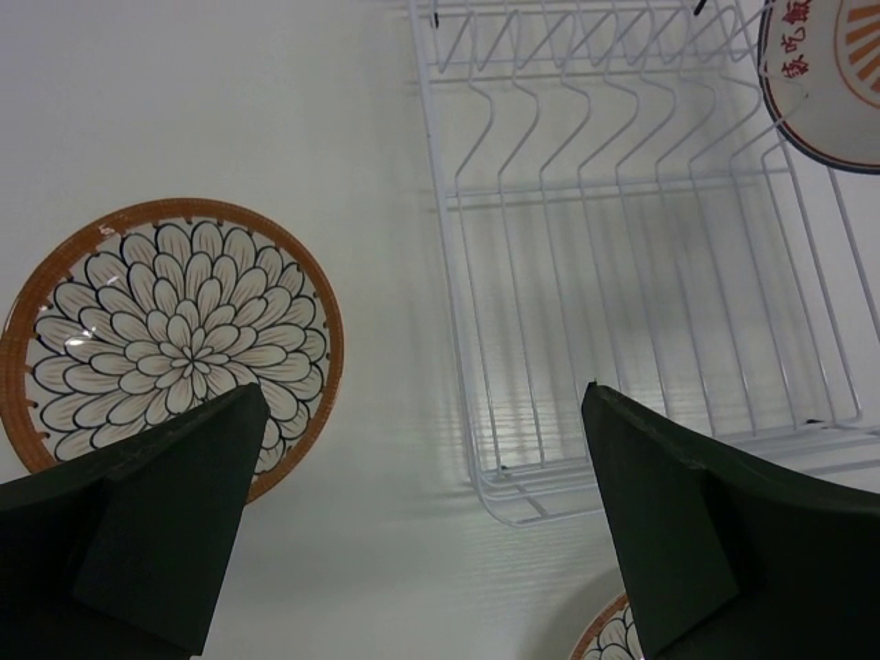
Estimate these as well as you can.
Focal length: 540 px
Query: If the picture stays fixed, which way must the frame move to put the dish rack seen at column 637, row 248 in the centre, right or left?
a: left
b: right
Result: b
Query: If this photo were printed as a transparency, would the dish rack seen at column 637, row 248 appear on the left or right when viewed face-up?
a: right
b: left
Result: a
